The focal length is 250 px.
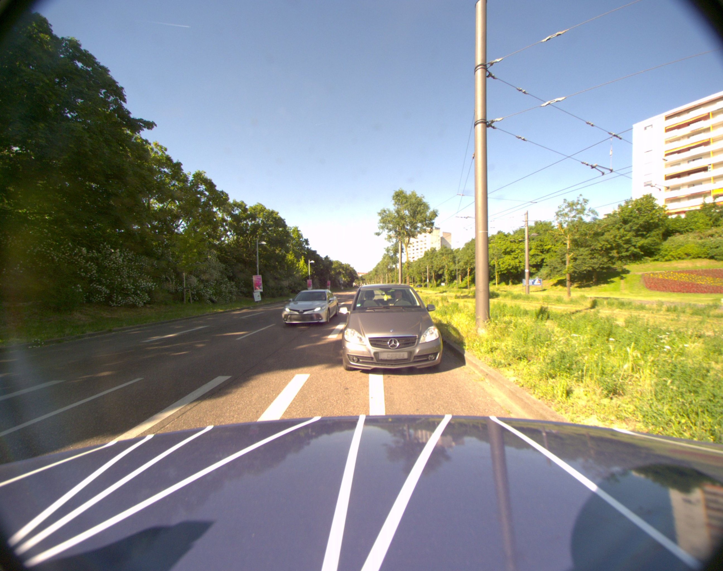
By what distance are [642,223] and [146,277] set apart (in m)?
55.1

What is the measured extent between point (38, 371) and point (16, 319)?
7820 mm

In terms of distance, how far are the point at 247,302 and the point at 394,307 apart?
72.2 feet

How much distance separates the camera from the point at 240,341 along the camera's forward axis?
8.23 meters

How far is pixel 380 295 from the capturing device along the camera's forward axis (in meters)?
5.53

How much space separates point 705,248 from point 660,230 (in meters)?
4.60

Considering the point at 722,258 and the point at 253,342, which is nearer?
the point at 253,342

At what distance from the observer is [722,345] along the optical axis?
17.6 ft

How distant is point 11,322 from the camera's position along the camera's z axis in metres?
9.85

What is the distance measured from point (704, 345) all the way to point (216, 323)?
16734mm

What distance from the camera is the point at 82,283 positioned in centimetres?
1320

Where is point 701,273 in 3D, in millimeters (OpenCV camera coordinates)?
(38954, -1758, 29205)

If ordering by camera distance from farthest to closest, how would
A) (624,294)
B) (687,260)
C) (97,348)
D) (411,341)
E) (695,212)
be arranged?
(695,212), (687,260), (624,294), (97,348), (411,341)

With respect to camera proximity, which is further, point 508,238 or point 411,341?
point 508,238

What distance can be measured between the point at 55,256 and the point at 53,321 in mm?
3646

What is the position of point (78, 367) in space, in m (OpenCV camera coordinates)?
(-6.70, 1.85, 5.98)

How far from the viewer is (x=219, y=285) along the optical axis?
25035mm

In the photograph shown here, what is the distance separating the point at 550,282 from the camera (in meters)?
42.7

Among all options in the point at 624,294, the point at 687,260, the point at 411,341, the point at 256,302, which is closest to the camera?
the point at 411,341

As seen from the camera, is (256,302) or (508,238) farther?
(508,238)

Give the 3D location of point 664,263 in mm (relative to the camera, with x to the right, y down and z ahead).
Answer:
(40414, -3388, 34087)

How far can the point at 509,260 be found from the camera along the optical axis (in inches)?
1815

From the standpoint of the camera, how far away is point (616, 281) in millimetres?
33667
